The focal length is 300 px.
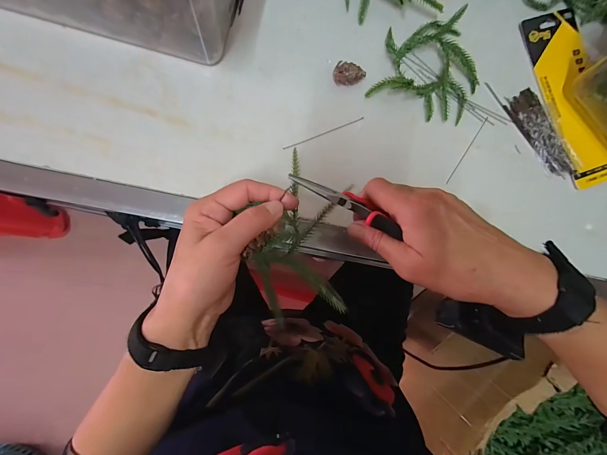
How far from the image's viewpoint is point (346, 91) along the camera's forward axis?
348mm

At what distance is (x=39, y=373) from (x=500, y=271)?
1472 millimetres

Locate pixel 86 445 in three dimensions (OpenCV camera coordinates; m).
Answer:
(-0.180, 0.181, 0.248)

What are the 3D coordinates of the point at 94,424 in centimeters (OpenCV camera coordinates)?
(-17.5, 16.5, 25.1)

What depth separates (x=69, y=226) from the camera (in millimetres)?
1030

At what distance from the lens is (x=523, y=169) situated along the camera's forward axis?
14.31 inches

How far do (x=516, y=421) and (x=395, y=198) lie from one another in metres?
0.903

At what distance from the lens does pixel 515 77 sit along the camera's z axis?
0.371 m

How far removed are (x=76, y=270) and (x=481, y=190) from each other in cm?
133.0

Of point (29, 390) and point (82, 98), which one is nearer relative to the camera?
point (82, 98)

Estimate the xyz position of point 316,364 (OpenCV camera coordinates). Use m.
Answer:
(0.014, 0.149, 0.322)

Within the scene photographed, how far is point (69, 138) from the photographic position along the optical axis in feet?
1.043

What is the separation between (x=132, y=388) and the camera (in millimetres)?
243

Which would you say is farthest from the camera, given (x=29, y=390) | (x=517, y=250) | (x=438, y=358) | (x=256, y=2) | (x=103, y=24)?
(x=29, y=390)

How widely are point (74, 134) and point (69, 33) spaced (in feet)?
0.349

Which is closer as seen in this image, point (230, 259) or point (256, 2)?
point (230, 259)

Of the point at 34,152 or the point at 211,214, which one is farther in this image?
the point at 34,152

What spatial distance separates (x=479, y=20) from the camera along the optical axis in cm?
37.0

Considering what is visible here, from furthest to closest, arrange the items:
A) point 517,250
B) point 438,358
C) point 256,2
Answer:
1. point 438,358
2. point 256,2
3. point 517,250

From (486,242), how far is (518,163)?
232 mm

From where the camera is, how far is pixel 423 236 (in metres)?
0.209

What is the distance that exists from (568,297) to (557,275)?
17 mm

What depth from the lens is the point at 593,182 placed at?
1.207ft
